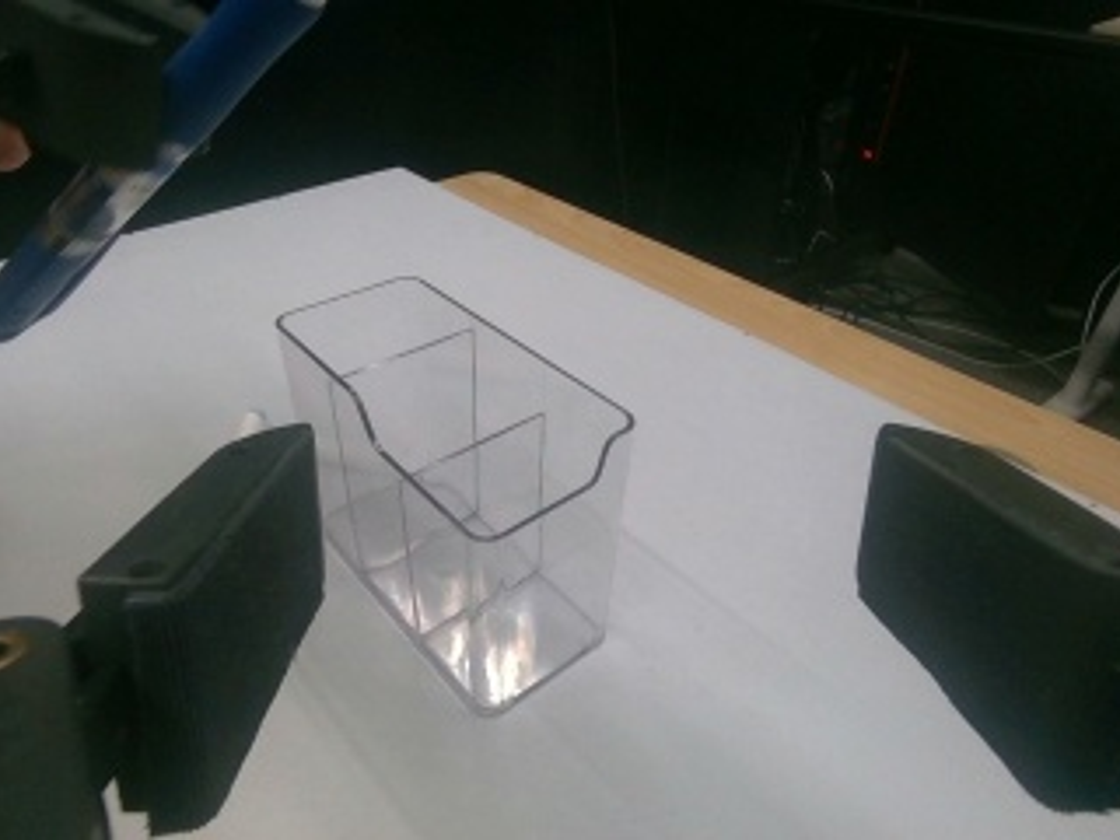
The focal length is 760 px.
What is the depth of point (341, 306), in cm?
28.9
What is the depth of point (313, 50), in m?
1.077
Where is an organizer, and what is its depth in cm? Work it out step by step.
Location: (467, 393)
Edges: (330, 303), (604, 626)
Span in pixels = sqrt((604 - 330)^2 + (626 - 303)^2) = 424 px
Actual span: about 15.7 cm
Distance from the camera = focal length * actual span / span in pixels = 760 * 15.7 / 424 = 28.1 cm
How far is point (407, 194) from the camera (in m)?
0.658
